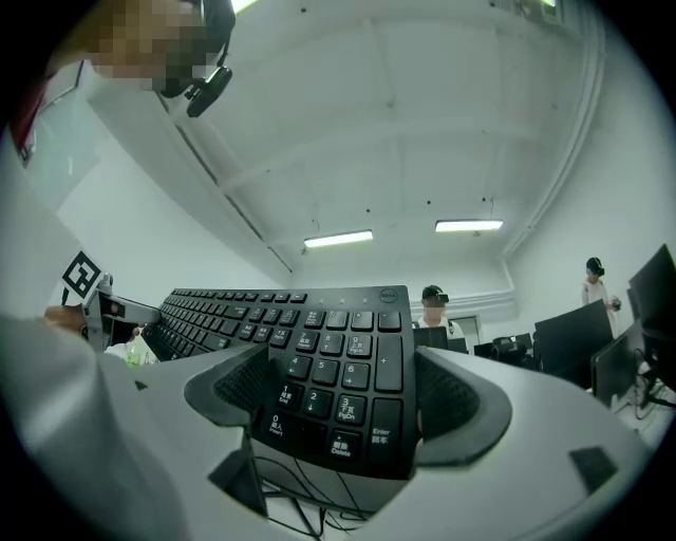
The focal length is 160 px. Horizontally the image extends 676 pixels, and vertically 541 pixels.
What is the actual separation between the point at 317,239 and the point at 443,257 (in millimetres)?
2763

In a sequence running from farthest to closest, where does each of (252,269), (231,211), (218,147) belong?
(252,269) → (231,211) → (218,147)

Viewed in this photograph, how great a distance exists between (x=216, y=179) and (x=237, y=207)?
677 mm

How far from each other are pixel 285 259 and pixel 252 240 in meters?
1.160

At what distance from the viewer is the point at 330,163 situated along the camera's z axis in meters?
2.110

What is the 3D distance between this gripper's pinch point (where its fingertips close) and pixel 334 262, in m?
3.977

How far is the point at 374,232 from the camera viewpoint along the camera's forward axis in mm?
3136

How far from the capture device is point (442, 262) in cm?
318.2

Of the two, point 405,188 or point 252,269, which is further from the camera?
point 252,269

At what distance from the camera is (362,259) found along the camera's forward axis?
3832 millimetres

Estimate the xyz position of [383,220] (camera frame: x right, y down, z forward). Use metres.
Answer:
(0.798, -0.888, 2.764)

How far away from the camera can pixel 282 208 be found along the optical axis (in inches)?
113.49

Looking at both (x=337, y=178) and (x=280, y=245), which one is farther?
(x=280, y=245)

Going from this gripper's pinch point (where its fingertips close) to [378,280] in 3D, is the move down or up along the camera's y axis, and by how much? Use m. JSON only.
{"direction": "down", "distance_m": 0.199}

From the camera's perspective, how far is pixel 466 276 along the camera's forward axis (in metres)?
2.883

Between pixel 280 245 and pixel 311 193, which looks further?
pixel 280 245

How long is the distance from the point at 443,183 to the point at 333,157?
1.772 m

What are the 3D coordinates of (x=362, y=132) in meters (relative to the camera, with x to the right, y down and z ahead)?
(0.278, -1.658, 1.575)

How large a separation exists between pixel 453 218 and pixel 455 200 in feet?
1.262

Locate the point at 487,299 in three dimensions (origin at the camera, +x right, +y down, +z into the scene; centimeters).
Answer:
(300.6, 61.7, 253.3)

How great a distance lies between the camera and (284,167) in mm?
2173

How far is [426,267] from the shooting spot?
3264 mm

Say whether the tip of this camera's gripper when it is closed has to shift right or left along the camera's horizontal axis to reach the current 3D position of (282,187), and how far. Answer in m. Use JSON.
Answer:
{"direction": "left", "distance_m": 0.980}

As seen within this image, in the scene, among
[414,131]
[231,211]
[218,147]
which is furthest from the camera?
[231,211]

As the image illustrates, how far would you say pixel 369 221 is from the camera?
2.886m

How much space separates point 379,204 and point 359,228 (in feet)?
1.910

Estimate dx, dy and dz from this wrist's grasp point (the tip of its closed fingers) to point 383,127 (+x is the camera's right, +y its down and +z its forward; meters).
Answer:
(0.532, -1.746, 1.386)
